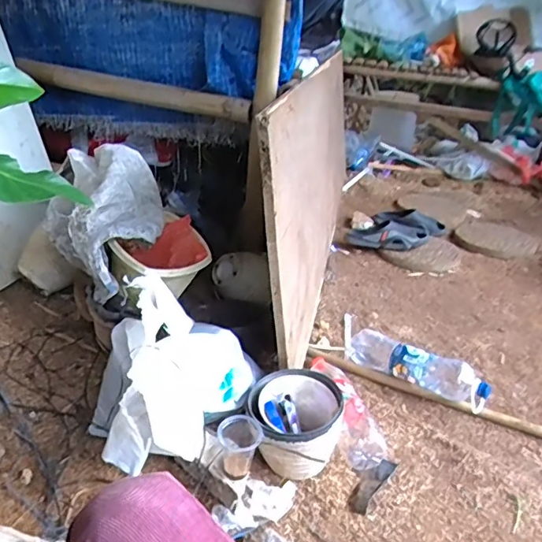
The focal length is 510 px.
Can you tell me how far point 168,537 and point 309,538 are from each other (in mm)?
579

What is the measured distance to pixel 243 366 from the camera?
103.7 cm

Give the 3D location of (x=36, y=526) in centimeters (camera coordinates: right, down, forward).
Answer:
(-39.1, 42.7, 85.6)

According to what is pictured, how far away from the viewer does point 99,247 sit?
3.454 feet

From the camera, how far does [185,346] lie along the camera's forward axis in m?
0.911

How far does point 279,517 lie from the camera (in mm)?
897

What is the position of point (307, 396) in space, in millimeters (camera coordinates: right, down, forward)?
(72, 247, 1010)

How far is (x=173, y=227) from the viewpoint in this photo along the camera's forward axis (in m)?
1.213

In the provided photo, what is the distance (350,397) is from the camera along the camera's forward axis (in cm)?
109.7

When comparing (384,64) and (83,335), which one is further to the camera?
(384,64)

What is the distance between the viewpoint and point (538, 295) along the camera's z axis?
1626mm

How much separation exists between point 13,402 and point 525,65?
8.594ft

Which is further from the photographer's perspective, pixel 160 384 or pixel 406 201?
pixel 406 201

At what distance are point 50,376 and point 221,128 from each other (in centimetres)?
83.6

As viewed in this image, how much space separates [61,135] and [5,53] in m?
0.391

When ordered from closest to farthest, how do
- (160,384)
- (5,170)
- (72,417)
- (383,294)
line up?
(5,170) < (160,384) < (72,417) < (383,294)

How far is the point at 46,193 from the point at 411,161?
251.7 centimetres

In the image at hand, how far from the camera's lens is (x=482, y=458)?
1050mm

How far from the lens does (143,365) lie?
0.825 m

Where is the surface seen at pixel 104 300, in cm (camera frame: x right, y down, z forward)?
(-37.0, 6.6, 113.9)

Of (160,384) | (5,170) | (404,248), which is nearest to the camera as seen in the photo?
(5,170)

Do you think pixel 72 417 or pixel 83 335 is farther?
pixel 83 335

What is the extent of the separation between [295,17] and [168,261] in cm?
68.1
